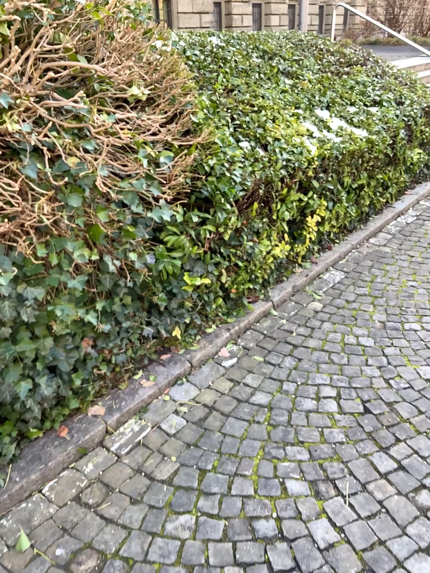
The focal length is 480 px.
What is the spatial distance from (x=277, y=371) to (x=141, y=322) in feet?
2.44

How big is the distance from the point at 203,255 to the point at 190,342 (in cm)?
48

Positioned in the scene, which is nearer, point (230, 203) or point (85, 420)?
point (85, 420)

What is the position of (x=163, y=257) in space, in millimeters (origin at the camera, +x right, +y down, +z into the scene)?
(-250, -113, 2361)

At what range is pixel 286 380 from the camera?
2.39 meters

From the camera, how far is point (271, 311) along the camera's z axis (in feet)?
9.67

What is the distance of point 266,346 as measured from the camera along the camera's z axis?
8.66 ft

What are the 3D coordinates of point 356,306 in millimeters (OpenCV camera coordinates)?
(891, 166, 3000)

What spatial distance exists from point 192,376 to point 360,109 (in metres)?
3.12

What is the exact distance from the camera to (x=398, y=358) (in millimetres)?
2498

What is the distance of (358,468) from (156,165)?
1657mm

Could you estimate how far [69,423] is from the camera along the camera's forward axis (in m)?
2.06

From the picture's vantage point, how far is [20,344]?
1768mm

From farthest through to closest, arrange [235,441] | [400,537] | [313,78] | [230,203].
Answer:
[313,78] > [230,203] > [235,441] > [400,537]

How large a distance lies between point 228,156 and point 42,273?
51.1 inches

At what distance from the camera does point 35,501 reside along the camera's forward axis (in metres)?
1.80

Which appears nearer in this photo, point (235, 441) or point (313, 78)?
point (235, 441)

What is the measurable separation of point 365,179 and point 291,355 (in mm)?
2081

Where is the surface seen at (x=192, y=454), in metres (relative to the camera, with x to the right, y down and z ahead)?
(-0.09, 0.72, 1.98)

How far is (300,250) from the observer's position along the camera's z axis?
3408 millimetres

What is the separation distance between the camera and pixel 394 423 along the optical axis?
81.9 inches

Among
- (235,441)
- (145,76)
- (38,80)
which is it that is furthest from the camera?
(145,76)

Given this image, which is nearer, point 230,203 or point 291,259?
point 230,203
